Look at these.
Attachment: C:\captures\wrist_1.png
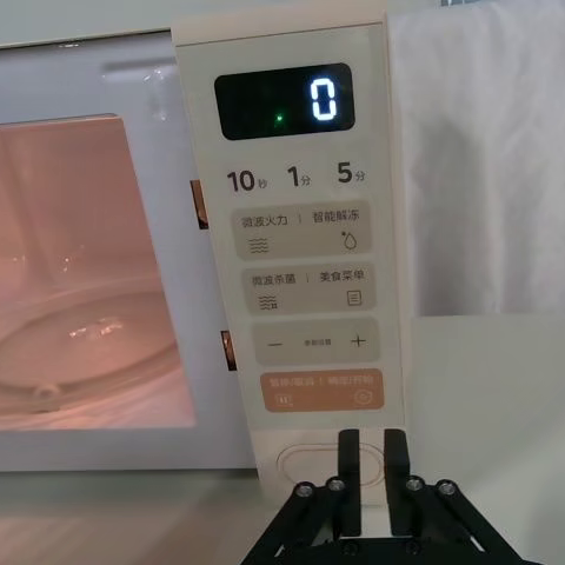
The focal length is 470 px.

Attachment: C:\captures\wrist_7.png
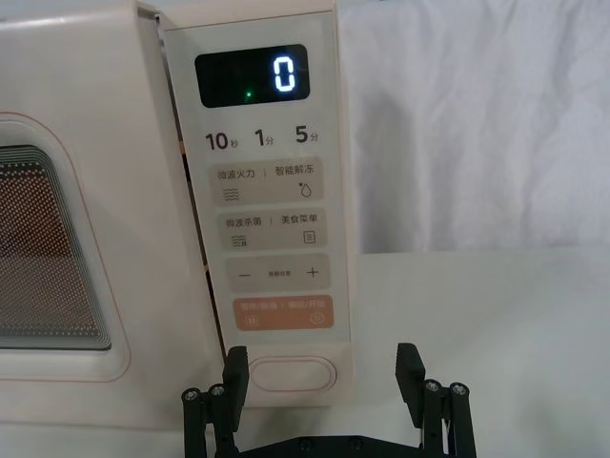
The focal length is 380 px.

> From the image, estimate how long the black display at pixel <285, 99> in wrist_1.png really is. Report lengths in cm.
5.2 cm
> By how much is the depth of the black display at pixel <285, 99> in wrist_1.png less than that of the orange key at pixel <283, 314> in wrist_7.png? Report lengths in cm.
4.7 cm
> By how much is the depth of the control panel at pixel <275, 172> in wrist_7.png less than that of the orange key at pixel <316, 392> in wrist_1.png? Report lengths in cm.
3.3 cm
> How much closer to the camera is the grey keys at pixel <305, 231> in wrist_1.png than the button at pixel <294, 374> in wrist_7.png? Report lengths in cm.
4.4 cm
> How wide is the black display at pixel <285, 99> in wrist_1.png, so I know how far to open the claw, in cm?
2.4 cm
